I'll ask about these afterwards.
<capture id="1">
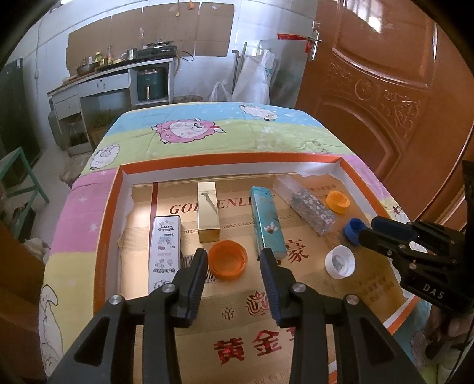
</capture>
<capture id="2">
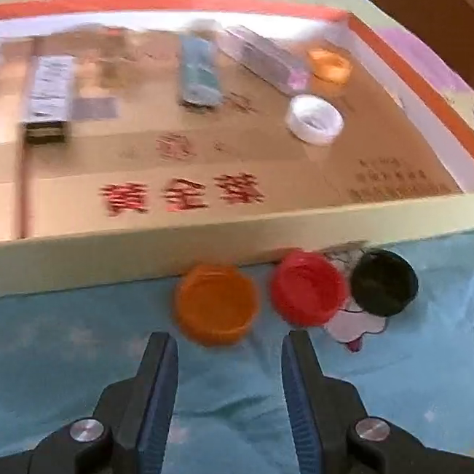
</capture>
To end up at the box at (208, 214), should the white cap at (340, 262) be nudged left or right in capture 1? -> left
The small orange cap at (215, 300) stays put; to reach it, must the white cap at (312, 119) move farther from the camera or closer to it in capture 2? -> closer
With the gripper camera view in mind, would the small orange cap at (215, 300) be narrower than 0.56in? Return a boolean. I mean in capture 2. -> false
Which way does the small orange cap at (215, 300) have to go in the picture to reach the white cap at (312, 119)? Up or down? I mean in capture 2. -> up
